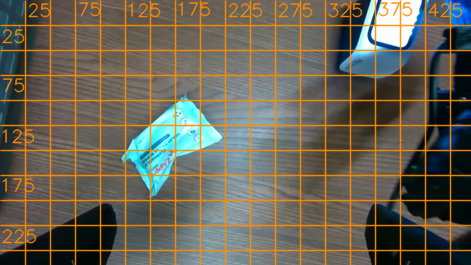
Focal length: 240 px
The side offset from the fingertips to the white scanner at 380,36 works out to 210mm to the right.
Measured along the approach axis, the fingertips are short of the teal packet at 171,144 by 215mm.
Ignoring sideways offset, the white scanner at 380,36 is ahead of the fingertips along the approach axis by 302mm.
